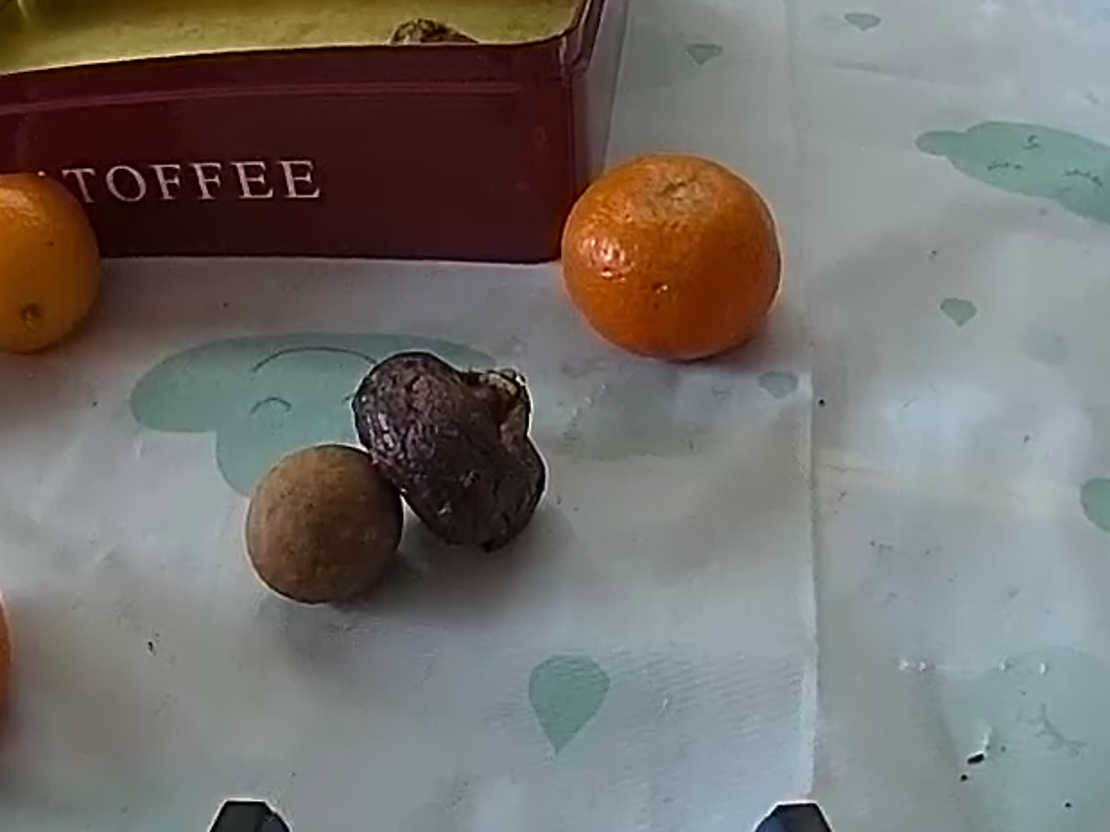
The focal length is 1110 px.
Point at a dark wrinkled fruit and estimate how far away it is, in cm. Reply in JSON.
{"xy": [449, 434], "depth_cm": 16.5}
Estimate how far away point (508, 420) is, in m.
0.169
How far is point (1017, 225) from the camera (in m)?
0.235
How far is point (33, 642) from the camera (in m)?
0.176
